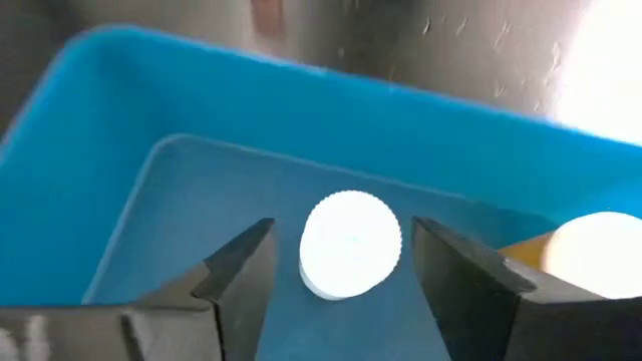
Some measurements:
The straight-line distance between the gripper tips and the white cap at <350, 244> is 1.5 centimeters.
